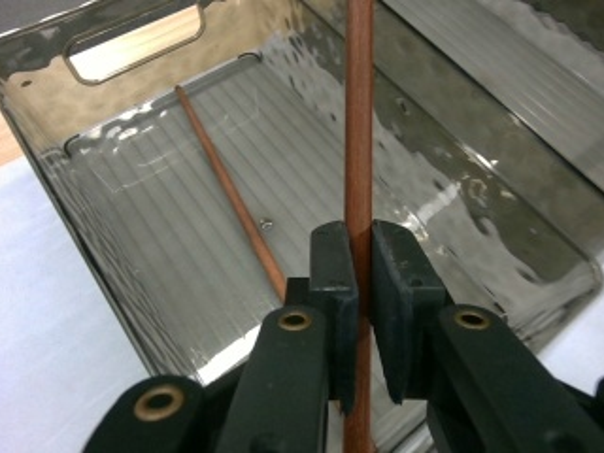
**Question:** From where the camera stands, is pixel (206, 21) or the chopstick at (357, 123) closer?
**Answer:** The chopstick at (357, 123).

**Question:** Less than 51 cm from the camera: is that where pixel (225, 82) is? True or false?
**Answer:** True.

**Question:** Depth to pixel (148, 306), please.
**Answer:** Roughly 22.0 cm.

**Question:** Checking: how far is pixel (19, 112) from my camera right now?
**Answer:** Roughly 22.6 cm.

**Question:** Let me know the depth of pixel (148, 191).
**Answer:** Roughly 25.3 cm.

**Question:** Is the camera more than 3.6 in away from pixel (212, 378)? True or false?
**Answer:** True.

